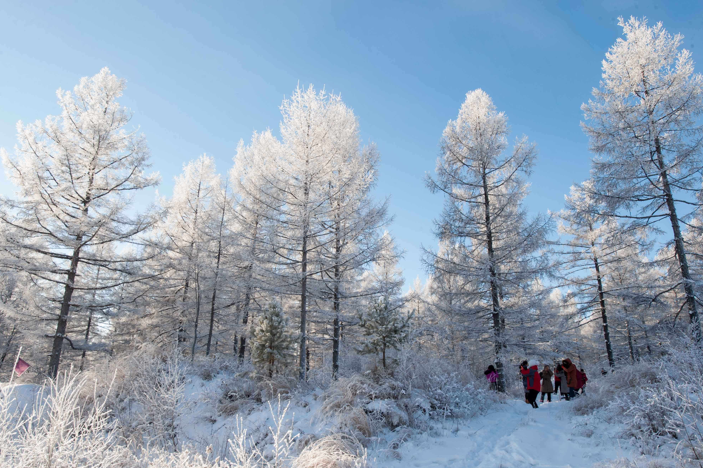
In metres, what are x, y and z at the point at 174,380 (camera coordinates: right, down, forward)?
(-3.35, 2.77, 6.44)

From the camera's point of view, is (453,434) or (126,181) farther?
(126,181)

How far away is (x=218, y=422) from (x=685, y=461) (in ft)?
25.1

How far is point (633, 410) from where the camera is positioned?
5.48 meters

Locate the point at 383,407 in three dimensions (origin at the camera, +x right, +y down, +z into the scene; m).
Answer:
(0.59, 3.23, 6.36)

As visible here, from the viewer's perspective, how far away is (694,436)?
438 cm

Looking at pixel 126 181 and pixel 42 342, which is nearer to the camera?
pixel 126 181

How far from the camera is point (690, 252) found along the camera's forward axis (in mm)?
10066

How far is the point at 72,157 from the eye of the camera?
11.9 meters

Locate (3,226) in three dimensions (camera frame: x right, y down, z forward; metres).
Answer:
(-11.05, -0.24, 10.85)

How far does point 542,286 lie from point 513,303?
197 cm

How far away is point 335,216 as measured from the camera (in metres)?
12.7

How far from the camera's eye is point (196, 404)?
317 inches

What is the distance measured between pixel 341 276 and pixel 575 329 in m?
13.2

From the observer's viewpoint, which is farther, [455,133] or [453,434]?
[455,133]

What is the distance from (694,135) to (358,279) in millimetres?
12257

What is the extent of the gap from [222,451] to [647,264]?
1280 centimetres

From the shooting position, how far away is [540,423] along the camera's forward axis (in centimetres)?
702

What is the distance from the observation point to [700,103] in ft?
35.5

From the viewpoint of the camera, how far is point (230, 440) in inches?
209

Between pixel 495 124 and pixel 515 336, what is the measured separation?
27.3 feet

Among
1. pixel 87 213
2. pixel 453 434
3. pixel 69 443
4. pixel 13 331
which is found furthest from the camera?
pixel 13 331

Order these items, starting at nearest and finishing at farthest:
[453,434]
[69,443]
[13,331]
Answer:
[69,443], [453,434], [13,331]
